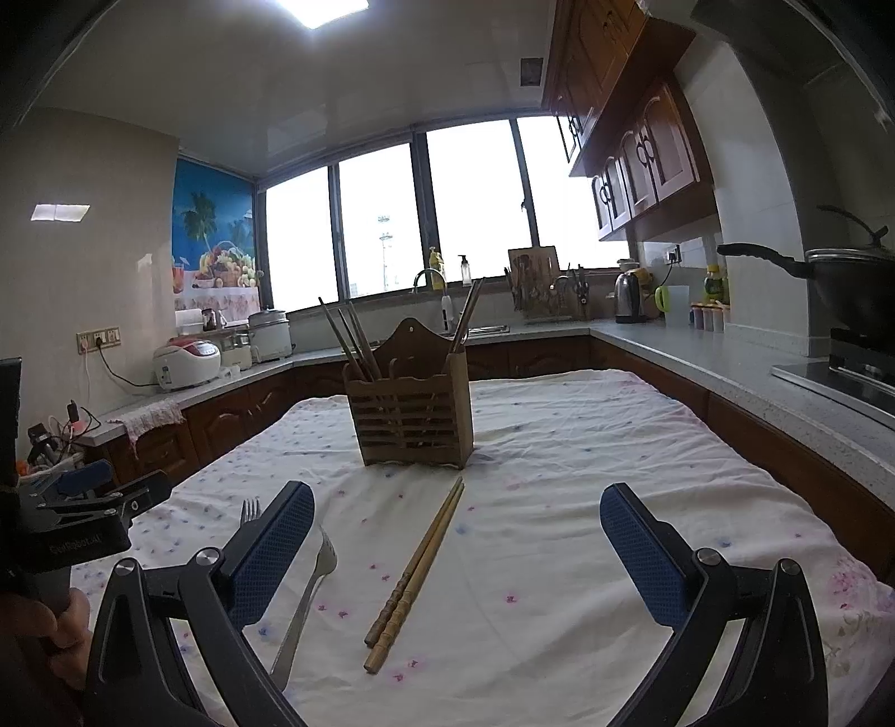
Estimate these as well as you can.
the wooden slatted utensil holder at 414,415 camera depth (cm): 39.5
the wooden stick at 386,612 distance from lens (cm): 18.1
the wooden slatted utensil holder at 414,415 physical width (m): 0.149
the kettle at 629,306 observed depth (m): 1.390
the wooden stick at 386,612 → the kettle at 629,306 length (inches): 60.9
